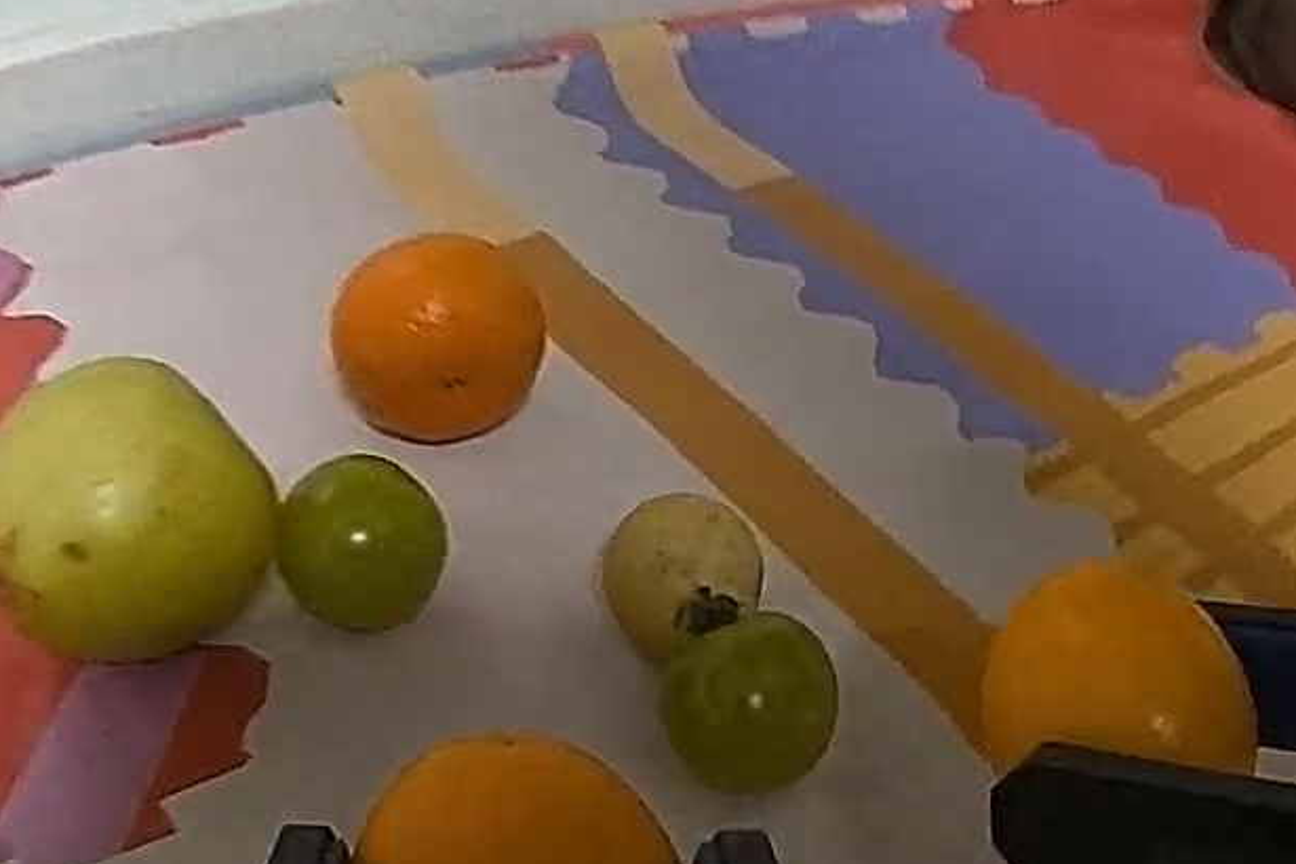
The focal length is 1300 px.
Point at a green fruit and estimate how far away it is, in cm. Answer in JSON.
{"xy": [119, 508], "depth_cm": 18.9}
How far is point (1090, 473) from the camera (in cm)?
27.5
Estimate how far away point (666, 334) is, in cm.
29.6
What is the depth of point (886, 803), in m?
0.206
